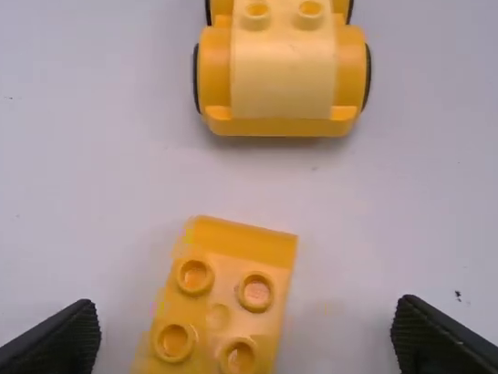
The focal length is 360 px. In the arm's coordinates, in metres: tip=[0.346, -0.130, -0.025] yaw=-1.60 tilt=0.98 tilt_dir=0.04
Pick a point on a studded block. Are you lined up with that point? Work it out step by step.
Studded block: at (219, 323)
Spot straight below the gripper: (246, 317)
Error right in the picture ≈ -0.006 m
Error up in the picture ≈ -0.002 m
Picture right, in the arm's axes = (cos(yaw), sin(yaw)) = (cos(-1.60), sin(-1.60)) = (-0.029, -1.000)
Picture up, in the arm's axes = (-sin(yaw), cos(yaw)) = (1.000, -0.029)
Move = error right · picture right + error up · picture up = -0.006 · (-0.029, -1.000) + (-0.002) · (1.000, -0.029) = (-0.002, 0.006) m
New position = tip + move = (0.346, -0.130) + (-0.002, 0.006) = (0.344, -0.124) m
Length of the move = √((-0.002)² + 0.006²) = 0.006 m
Lined up (within 0.02 m)? 0.006 < 0.02, so yes
